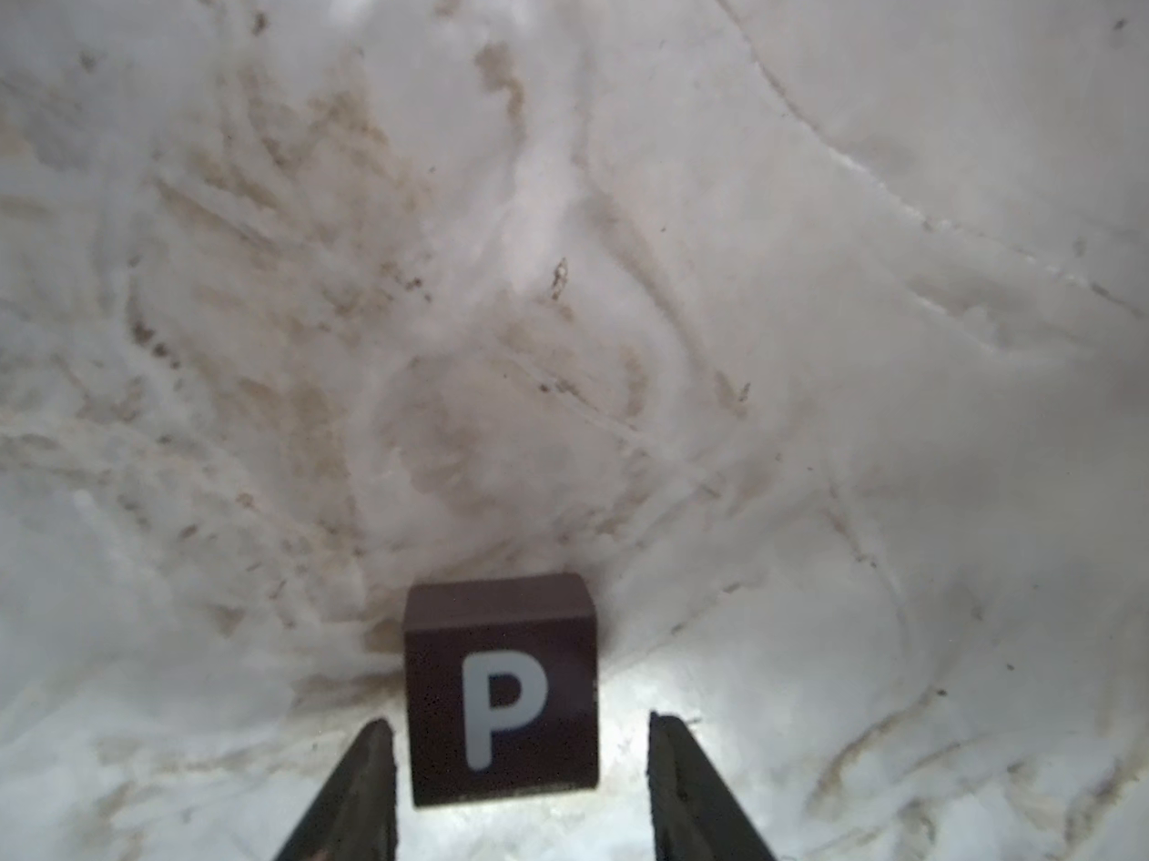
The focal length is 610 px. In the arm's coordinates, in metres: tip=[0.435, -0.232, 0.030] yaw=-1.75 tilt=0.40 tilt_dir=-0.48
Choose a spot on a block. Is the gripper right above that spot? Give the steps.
Block: at (501, 641)
Spot straight below the gripper: (530, 748)
Offset right in the image ~ -0.005 m
Offset up in the image ~ 0.016 m
Image right, in the arm's axes = (cos(yaw), sin(yaw)) = (cos(-1.75), sin(-1.75)) = (-0.178, -0.984)
Image up, in the arm's axes = (-sin(yaw), cos(yaw)) = (0.984, -0.178)
Move = offset right * image right + offset up * image up = -0.005 * (-0.178, -0.984) + 0.016 * (0.984, -0.178) = (0.017, 0.002) m
Goal = tip + move = (0.435, -0.232) + (0.017, 0.002) = (0.452, -0.230) m
Distance to move = sqrt(0.017**2 + 0.002**2) = 0.017 m
Lined up (within 0.02 m)? 0.017 < 0.02, so yes
